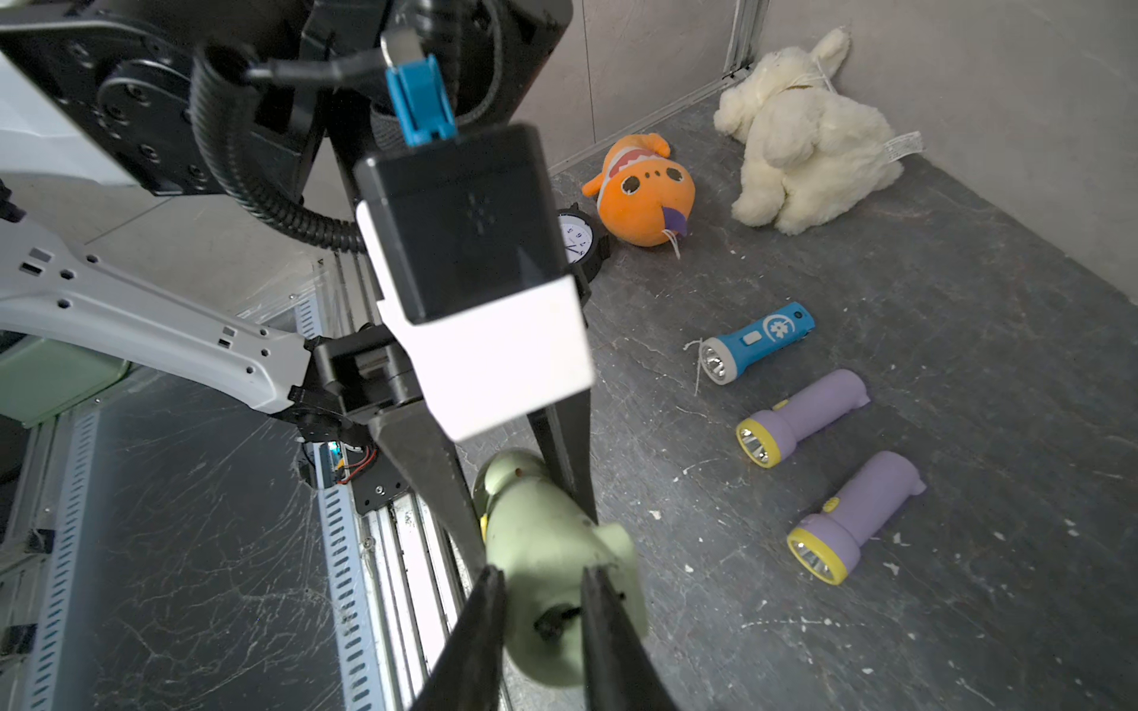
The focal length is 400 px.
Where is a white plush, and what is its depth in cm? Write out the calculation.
Position in the image: (815, 161)
Endpoints: (761, 59), (833, 217)
Size in the image = sqrt((833 - 761)^2 + (217 - 59)^2) = 174 px
Real size: about 20.9 cm
Depth = focal length * real size / size in the image = 400 * 20.9 / 174 = 48.0 cm
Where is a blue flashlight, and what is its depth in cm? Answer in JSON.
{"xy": [729, 351], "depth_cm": 40.7}
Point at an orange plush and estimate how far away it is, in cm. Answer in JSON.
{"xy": [642, 188], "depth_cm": 46.5}
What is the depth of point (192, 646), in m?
0.437
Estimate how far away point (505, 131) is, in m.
0.065
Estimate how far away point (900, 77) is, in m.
0.499
